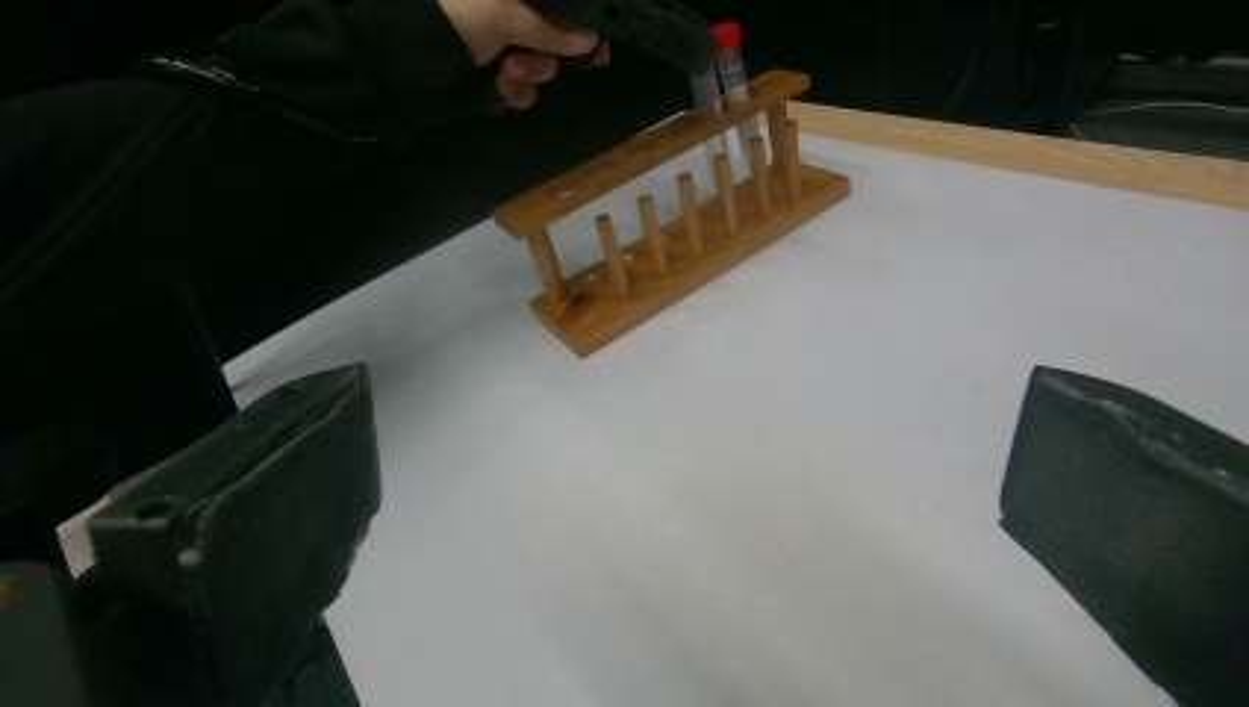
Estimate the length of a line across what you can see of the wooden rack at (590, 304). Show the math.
True size ≈ 19.9 cm
Edges: (542, 281), (796, 150)
Apparent size = √((796 − 542)² + (281 − 150)²) = 286 px
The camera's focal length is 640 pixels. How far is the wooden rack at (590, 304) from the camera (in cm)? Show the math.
Depth = focal length × true size ÷ apparent size = 640 × 19.9 ÷ 286 = 44.5 cm
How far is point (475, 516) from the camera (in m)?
0.320
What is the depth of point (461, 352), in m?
0.438
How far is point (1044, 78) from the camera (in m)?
1.446
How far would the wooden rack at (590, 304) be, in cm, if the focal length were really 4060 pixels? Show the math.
Depth = focal length × true size ÷ apparent size = 4060 × 19.9 ÷ 286 = 282.5 cm
